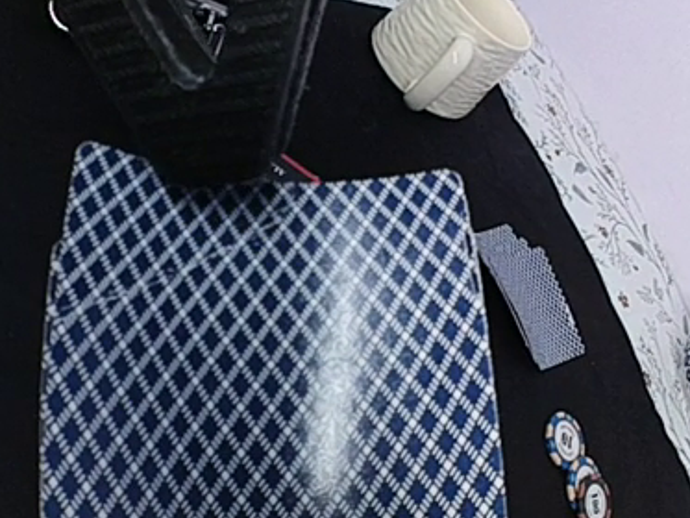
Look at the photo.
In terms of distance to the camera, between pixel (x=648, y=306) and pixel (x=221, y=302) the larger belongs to pixel (x=648, y=306).
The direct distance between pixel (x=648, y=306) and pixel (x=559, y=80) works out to 0.28 m.
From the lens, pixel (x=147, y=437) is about 0.07 m away.
